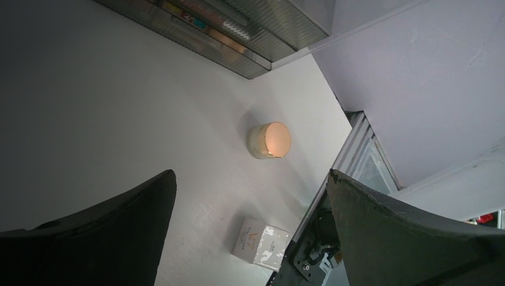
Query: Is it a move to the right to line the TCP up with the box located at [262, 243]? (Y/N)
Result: Y
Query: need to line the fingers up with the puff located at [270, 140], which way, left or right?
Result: Right
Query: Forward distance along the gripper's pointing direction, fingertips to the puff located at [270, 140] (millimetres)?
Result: 167 millimetres
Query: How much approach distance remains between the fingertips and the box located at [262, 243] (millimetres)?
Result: 38 millimetres
